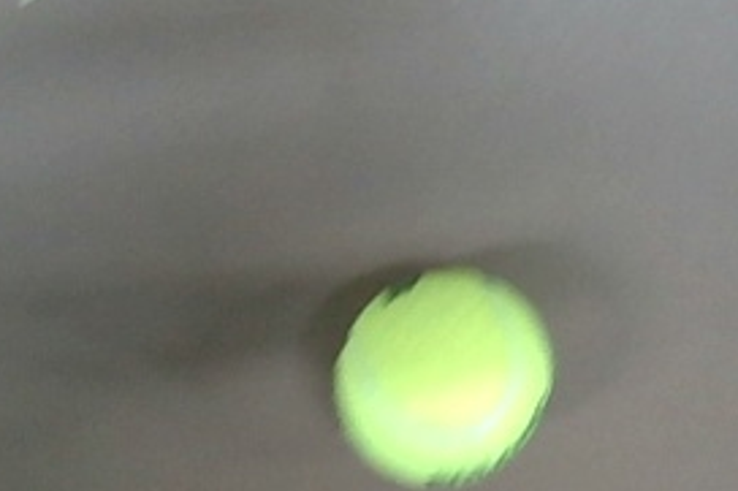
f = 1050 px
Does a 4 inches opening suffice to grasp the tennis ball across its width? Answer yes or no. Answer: Yes
